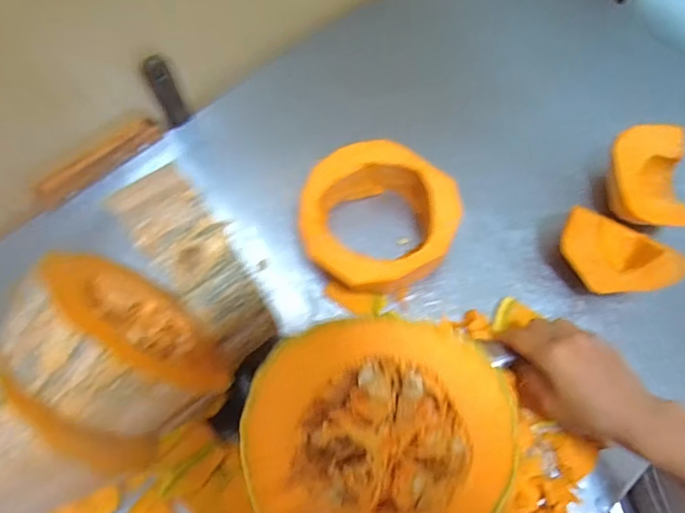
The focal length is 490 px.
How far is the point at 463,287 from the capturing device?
1.668ft

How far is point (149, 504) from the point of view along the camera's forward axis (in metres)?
0.429

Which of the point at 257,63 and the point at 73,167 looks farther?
the point at 257,63

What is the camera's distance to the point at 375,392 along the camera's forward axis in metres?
0.279

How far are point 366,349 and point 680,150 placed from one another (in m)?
0.427

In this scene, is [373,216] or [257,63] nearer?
[373,216]

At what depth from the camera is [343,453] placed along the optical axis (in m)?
0.280

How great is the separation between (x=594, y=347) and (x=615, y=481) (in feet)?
0.536

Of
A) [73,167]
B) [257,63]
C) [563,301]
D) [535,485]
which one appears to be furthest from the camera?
[257,63]

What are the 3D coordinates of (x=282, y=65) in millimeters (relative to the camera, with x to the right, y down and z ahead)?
(-82, -264, 678)

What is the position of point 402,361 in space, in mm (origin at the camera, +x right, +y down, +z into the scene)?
(35, 61, 282)

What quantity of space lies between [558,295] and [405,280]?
168mm

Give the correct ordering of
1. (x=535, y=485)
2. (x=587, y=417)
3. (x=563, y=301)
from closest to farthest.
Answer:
1. (x=587, y=417)
2. (x=535, y=485)
3. (x=563, y=301)

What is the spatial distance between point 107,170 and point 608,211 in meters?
0.561

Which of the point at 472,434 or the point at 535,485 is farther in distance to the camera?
the point at 535,485

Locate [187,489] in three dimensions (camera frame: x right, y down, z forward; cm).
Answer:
(-13.1, 19.9, 42.4)

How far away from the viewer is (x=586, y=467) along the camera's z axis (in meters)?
0.421

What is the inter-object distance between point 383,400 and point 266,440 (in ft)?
0.232

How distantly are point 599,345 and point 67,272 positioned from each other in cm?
42.3

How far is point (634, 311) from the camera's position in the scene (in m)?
0.487

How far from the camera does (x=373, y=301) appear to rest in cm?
49.7

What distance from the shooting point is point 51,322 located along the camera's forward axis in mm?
334

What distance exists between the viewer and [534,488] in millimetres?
418
